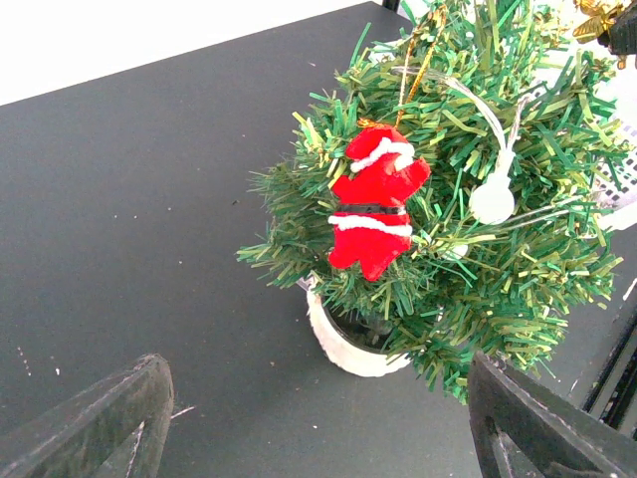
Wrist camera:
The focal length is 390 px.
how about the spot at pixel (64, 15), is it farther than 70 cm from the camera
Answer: Nope.
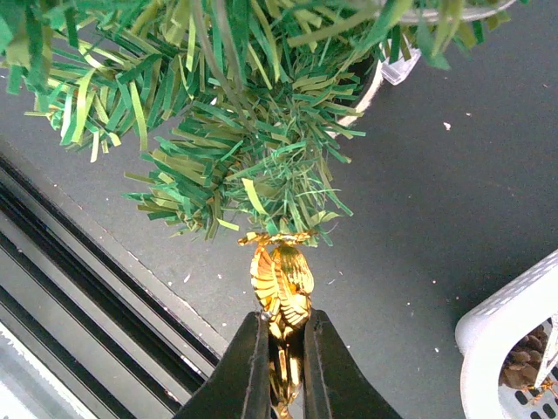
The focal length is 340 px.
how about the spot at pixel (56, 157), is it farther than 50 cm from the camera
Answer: Nope.
